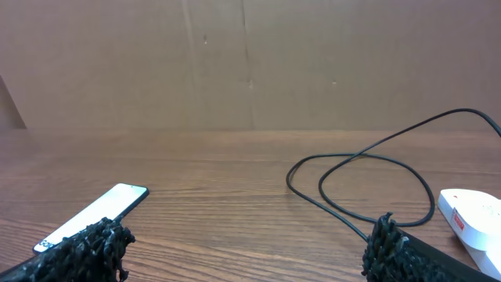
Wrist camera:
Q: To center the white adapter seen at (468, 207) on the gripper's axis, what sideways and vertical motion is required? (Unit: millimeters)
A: 253 millimeters right and 120 millimeters down
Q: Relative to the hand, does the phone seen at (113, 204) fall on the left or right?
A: left
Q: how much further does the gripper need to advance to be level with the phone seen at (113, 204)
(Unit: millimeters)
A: 259 millimeters
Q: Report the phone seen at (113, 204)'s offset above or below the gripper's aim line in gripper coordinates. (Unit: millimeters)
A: 198 millimeters down
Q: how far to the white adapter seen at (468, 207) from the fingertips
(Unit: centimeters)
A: 32.3 centimeters
